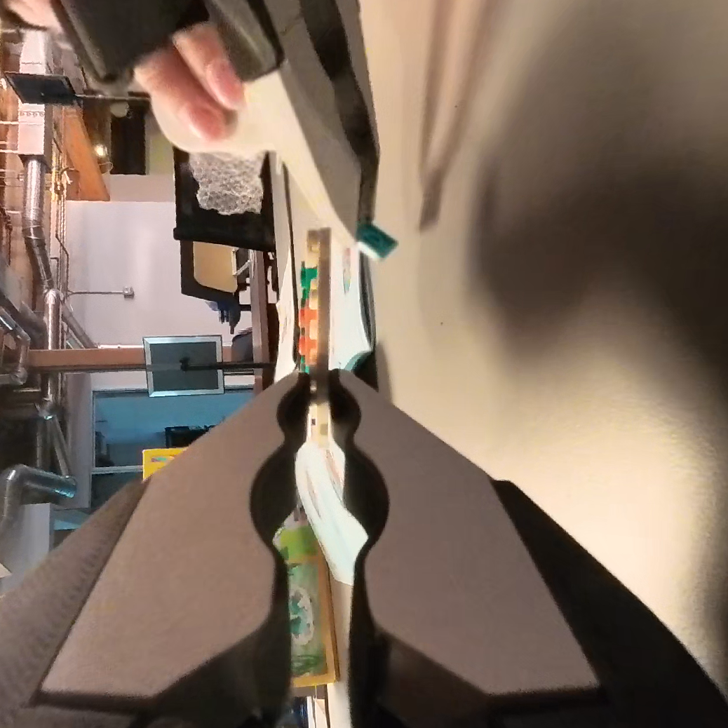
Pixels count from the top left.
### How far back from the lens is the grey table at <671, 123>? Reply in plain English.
The camera sees the grey table at <671, 123> at a depth of 10.0 cm.

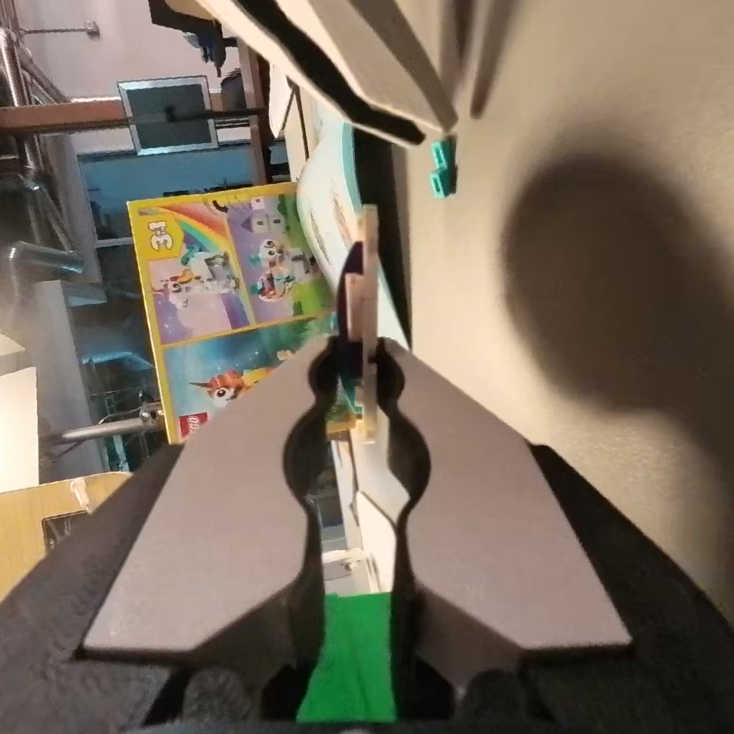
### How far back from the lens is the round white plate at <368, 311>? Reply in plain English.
The camera sees the round white plate at <368, 311> at a depth of 12.2 cm.

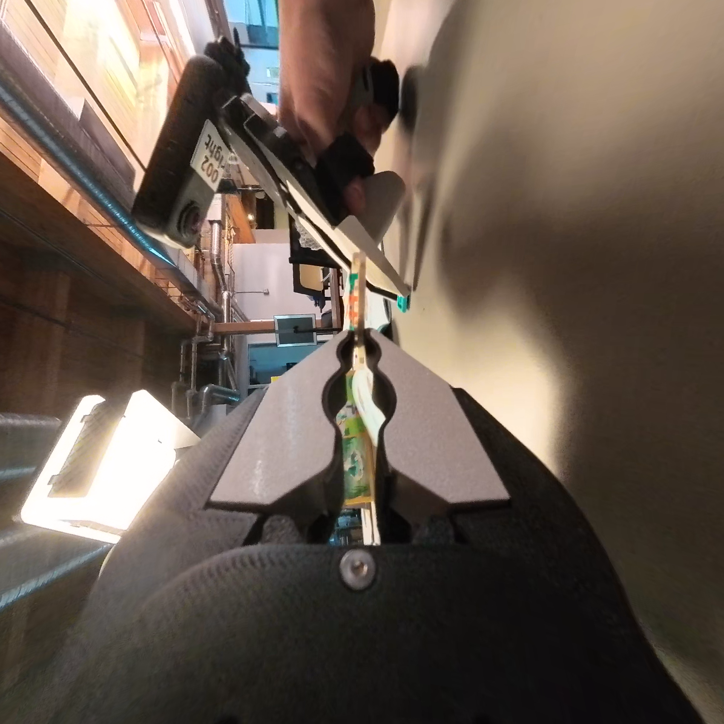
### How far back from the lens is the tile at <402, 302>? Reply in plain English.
The camera sees the tile at <402, 302> at a depth of 22.0 cm.

